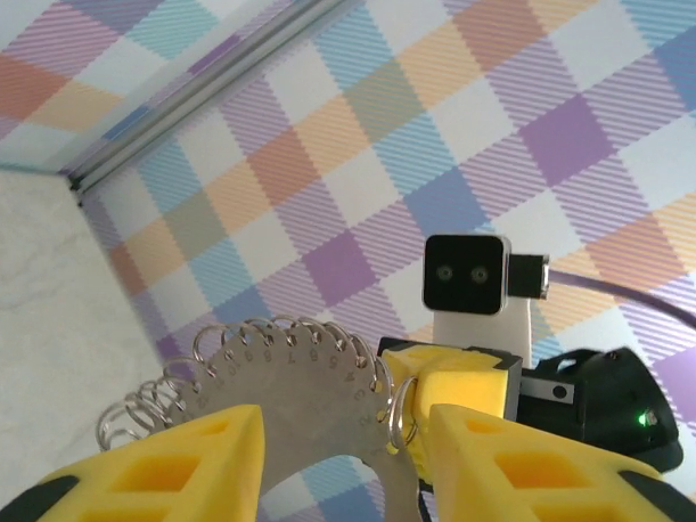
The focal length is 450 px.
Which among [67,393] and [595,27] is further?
[595,27]

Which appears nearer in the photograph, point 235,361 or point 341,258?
point 235,361

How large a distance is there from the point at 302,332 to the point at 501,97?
1.804 feet

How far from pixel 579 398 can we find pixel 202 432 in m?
0.186

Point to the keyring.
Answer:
(293, 384)

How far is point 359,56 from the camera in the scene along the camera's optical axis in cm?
63.0

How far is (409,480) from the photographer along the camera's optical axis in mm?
138

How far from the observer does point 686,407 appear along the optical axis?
1.893 feet

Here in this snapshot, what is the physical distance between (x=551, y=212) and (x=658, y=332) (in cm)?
20.4

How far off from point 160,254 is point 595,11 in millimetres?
712

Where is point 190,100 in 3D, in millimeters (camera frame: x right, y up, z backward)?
(-236, 241, -665)

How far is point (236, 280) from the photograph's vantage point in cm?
70.8

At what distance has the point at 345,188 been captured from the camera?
65.4cm

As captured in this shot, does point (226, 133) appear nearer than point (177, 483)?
No

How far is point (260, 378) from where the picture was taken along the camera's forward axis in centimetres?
15.1

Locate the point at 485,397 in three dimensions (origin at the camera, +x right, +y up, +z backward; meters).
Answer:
(0.048, -0.047, -0.155)

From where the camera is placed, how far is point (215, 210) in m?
0.705

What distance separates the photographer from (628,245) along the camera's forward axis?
1.881 ft
